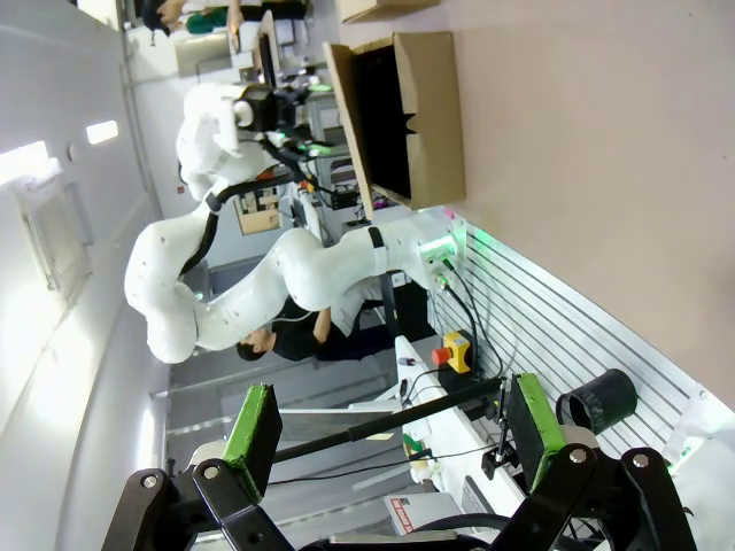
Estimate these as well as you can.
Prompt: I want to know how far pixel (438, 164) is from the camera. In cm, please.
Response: 57.2

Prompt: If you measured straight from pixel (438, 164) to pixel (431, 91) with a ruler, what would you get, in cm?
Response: 10.6

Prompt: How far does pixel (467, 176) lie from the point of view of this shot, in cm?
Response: 56.5

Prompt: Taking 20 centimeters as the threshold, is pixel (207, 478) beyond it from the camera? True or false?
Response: False

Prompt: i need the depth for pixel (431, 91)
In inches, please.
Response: 20.6

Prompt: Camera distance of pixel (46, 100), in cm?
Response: 235.6

